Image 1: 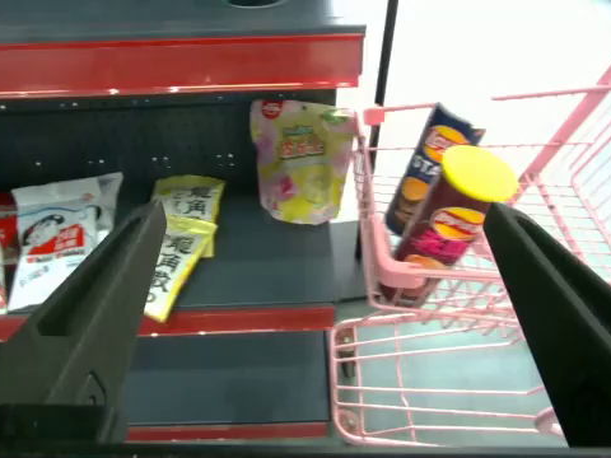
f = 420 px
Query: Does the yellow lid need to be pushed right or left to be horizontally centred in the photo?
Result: Left
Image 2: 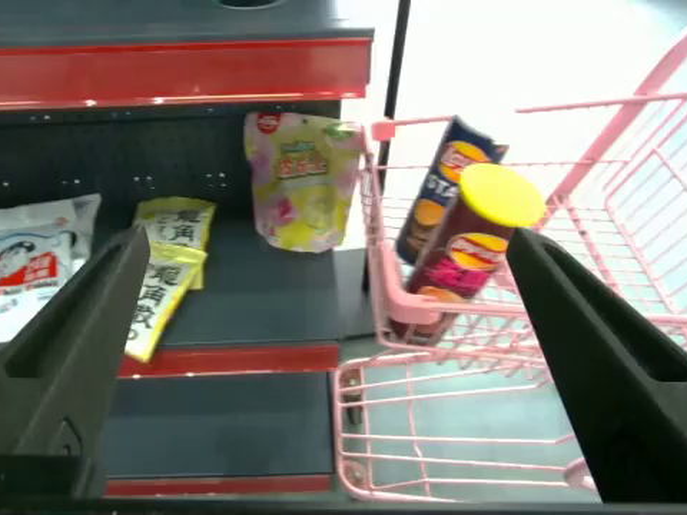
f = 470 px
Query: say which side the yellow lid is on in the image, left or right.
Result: Right
